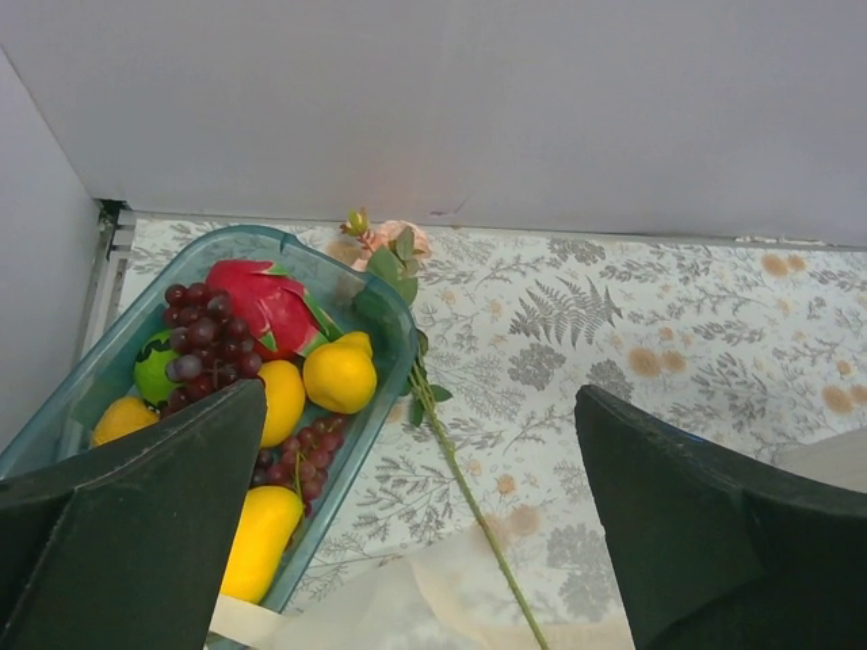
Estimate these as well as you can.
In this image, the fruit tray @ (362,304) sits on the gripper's left.
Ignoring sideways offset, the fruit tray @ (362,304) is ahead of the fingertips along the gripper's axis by 28.9 cm.
